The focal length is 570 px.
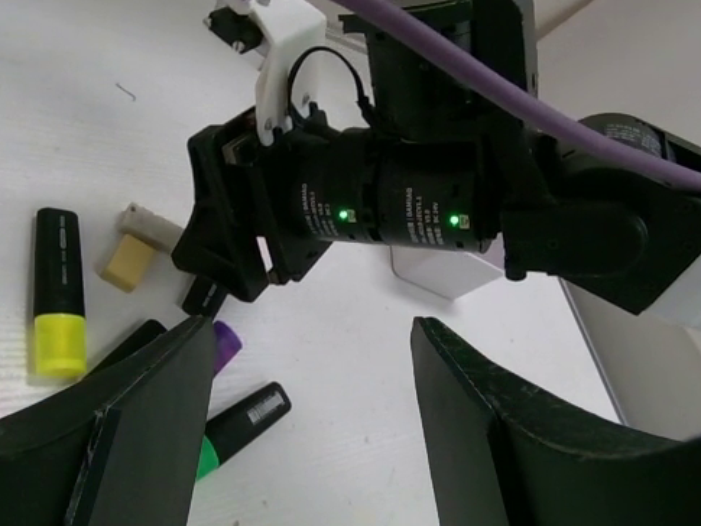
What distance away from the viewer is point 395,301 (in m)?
0.54

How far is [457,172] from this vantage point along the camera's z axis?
0.819 feet

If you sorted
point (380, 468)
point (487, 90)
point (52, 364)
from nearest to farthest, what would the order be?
point (487, 90) → point (52, 364) → point (380, 468)

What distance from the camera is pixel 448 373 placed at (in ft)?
0.33

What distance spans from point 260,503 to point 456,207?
0.23m

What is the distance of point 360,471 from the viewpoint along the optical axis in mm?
420

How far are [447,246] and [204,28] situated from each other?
0.39 meters

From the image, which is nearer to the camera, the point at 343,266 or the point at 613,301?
the point at 613,301

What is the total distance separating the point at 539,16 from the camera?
829 mm

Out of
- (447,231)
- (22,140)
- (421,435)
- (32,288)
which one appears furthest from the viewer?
(421,435)

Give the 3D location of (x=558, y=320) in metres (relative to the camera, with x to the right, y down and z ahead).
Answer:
(0.270, 0.074, 0.741)

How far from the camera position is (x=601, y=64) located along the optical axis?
82.0cm

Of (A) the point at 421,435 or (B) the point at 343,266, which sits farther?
(B) the point at 343,266

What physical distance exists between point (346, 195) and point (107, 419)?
20.7 cm

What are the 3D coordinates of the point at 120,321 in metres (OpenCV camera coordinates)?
(-0.144, 0.037, 0.348)

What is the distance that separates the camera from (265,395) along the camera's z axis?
15.00 inches

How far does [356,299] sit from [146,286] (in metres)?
0.19

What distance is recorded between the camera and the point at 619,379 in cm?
80.3

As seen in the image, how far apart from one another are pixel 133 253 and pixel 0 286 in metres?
0.08

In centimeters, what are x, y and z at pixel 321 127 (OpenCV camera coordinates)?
(-1.6, -7.3, 30.4)

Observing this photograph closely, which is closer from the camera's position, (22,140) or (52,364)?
(52,364)

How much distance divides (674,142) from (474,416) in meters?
0.23

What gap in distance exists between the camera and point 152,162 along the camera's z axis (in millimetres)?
420
